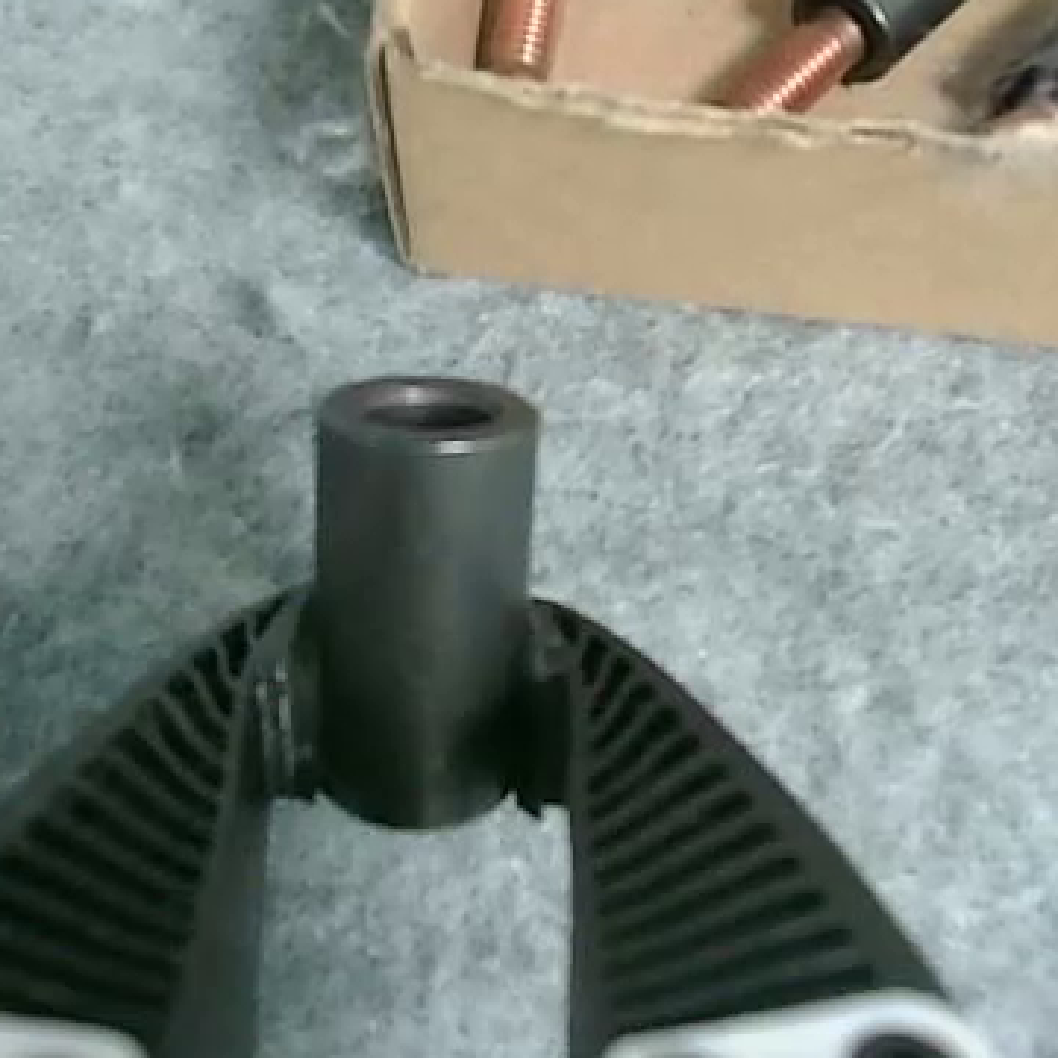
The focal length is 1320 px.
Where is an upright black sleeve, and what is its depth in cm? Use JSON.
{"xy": [424, 583], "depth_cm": 10.5}
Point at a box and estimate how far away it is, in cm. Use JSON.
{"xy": [836, 216], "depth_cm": 15.2}
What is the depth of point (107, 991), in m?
0.080
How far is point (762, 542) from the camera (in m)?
0.166
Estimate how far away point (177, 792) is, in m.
0.097
